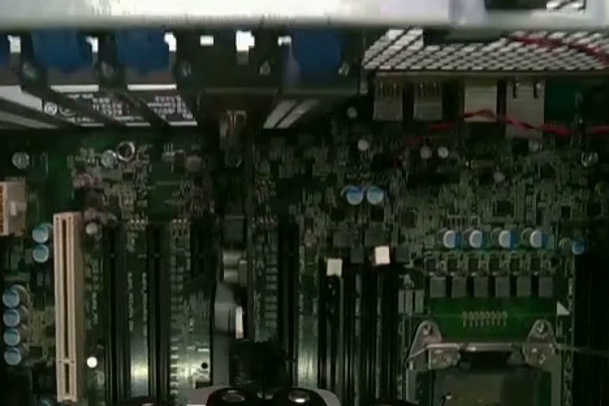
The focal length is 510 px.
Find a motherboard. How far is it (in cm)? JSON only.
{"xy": [380, 249], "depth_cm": 22.5}
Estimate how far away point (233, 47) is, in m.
0.132
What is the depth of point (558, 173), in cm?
24.3
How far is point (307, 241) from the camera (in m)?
0.242
